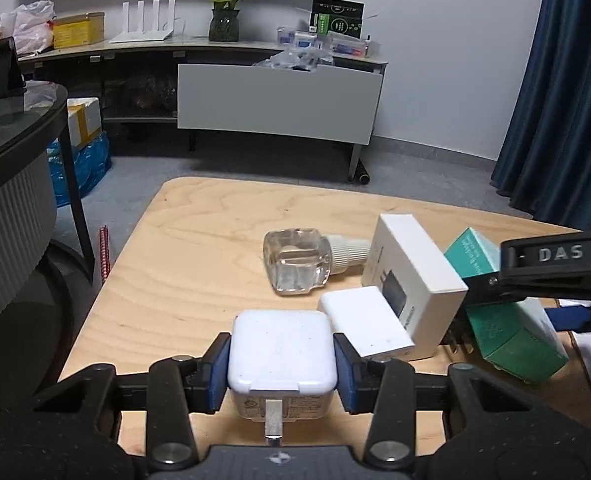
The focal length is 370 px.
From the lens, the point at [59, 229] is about 35.5 in away.
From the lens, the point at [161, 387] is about 3.3 in away.
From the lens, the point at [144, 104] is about 48.2 in away.
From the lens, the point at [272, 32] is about 54.2 in away.
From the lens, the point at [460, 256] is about 9.6 in away.
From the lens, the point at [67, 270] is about 30.3 in away.
